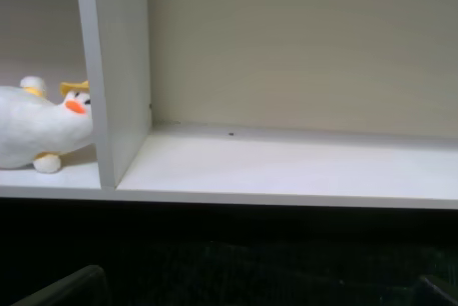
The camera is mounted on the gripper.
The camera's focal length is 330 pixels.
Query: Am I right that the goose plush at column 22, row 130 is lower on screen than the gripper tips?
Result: no
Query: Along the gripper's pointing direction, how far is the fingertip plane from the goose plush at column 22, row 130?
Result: 19.4 cm
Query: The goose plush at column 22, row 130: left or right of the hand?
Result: left
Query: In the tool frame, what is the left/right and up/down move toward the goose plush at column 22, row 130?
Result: 21.8 cm left, 2.8 cm down
